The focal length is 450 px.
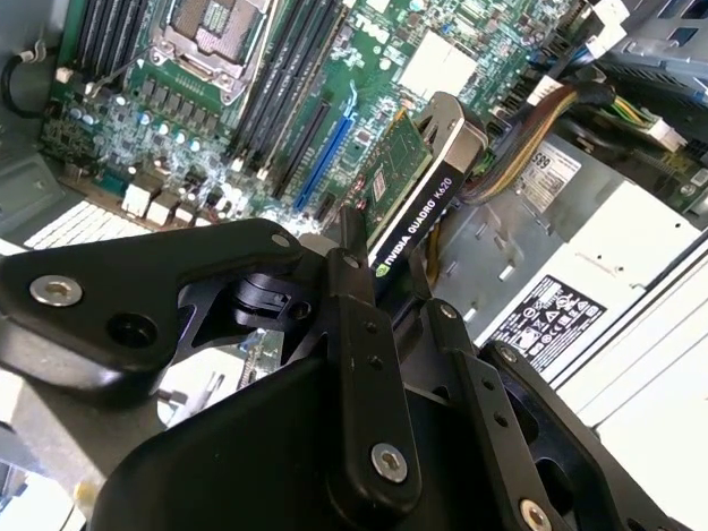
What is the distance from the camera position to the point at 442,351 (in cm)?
10.5

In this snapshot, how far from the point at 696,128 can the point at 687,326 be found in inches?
12.31

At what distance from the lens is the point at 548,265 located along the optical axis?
0.258 m

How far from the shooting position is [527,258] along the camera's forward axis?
275mm

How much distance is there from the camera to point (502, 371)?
0.368 ft

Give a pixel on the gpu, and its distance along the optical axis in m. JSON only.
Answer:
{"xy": [415, 190], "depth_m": 0.129}

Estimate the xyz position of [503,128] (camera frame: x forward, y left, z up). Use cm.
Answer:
(35.3, -11.9, 10.9)

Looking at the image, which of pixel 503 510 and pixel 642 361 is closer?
pixel 503 510

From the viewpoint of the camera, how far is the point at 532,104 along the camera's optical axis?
30.5cm

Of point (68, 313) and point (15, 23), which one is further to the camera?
point (15, 23)

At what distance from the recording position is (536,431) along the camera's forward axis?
100mm

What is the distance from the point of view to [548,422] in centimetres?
9.8

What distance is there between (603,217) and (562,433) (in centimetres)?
18.7

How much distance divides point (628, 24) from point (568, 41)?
4.8 cm

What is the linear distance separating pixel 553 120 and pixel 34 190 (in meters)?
0.349

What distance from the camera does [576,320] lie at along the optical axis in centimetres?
27.6

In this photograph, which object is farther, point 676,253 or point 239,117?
point 239,117

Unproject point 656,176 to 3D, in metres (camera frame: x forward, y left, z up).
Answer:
(0.281, -0.192, 0.057)
